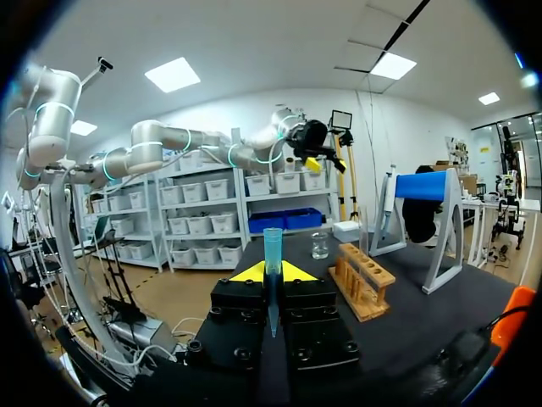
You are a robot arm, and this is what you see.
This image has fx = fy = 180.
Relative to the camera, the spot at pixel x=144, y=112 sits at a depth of 7.6 ft.
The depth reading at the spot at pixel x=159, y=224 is 8.0 ft.
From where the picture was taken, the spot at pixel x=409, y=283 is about 1.0 ft away.
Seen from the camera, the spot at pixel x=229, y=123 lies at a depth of 8.4 ft.
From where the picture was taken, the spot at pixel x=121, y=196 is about 7.3 ft away.
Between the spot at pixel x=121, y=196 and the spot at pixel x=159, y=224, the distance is 3.0 ft.
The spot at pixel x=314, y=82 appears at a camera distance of 7.8 ft.
